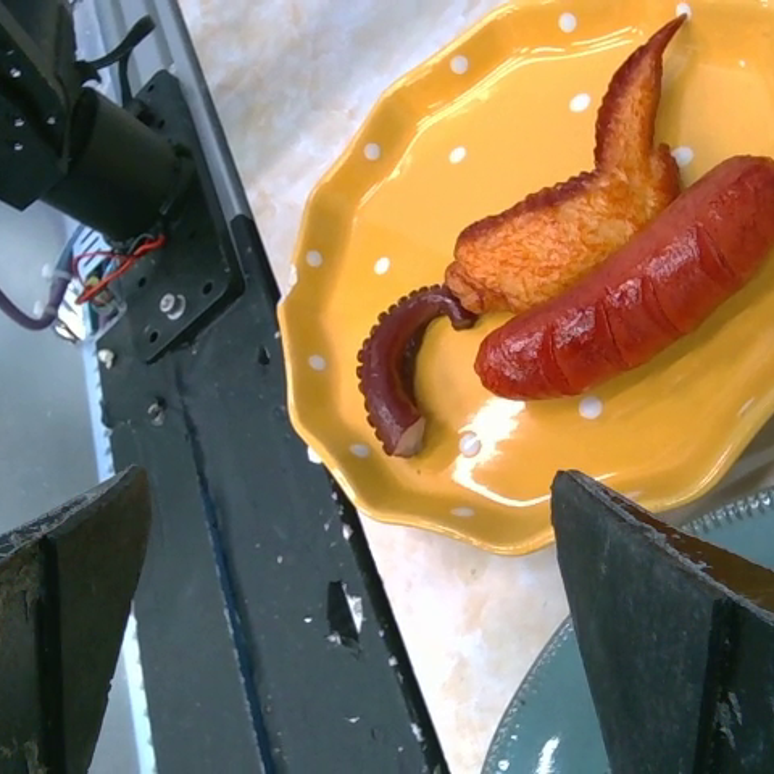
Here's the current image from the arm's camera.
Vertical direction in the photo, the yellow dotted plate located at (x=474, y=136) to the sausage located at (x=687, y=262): down.
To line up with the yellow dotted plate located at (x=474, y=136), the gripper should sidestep right.
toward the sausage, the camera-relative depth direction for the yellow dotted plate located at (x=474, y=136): closer
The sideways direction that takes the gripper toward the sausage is right.
